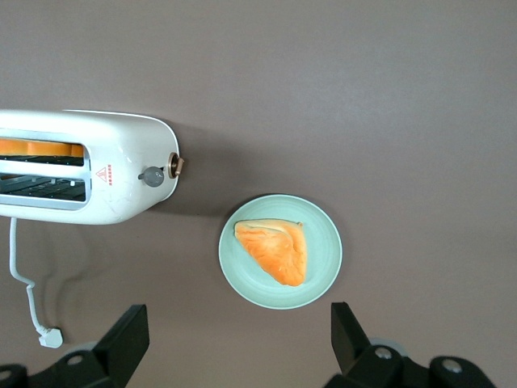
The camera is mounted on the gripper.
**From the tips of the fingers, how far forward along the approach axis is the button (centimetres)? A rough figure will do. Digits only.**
21

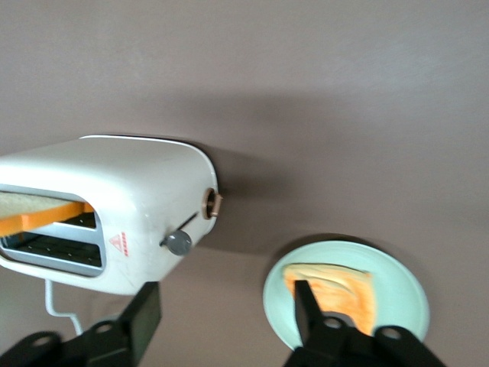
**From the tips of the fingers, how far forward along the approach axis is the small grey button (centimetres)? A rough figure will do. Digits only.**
11

